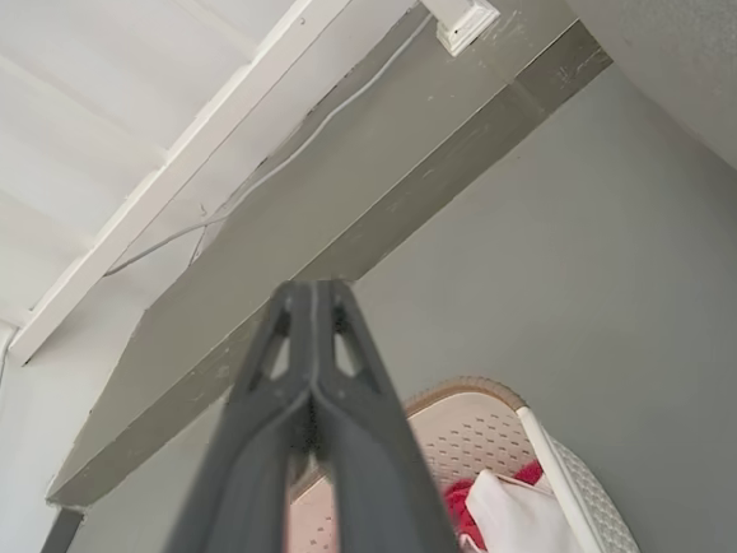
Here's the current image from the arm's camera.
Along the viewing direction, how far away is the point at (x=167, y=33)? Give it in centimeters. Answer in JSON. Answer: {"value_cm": 94.4}
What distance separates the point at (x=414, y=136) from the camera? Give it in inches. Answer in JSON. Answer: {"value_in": 30.6}
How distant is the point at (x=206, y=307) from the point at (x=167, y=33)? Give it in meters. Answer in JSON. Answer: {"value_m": 0.441}
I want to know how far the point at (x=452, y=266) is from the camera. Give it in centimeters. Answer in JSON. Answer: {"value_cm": 72.9}
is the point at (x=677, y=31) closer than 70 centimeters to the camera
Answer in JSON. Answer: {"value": true}
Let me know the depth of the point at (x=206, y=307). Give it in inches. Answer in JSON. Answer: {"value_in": 37.8}
